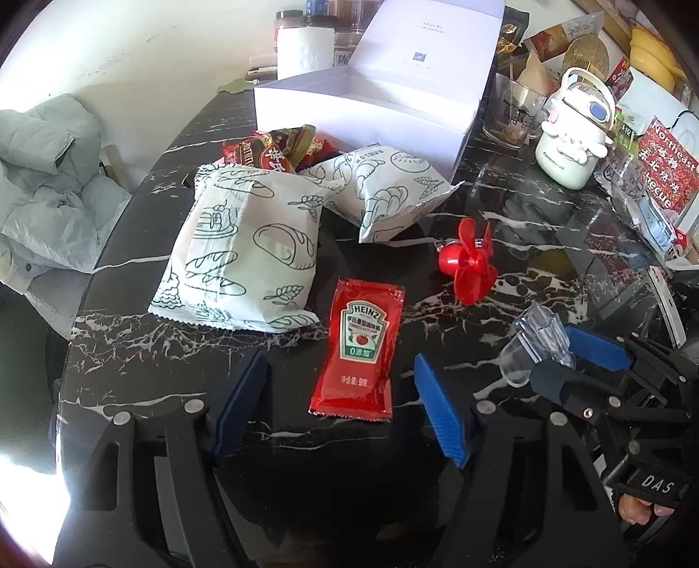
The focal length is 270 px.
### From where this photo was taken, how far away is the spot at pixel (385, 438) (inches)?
4.2 inches

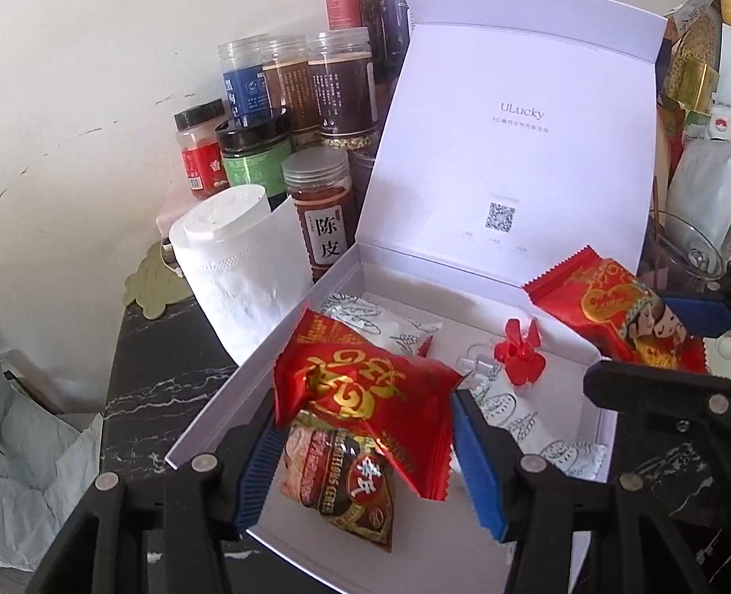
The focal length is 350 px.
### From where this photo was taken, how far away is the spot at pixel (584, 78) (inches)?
7.9 inches

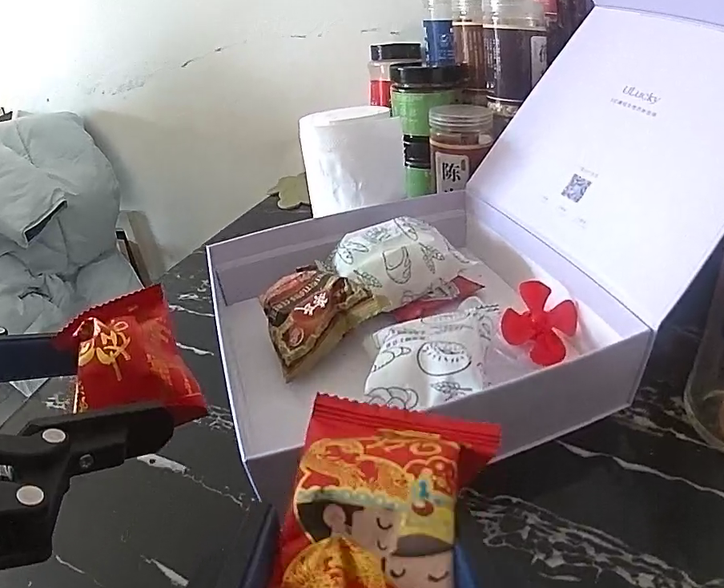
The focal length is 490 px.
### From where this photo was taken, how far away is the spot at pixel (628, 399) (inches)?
10.3 inches

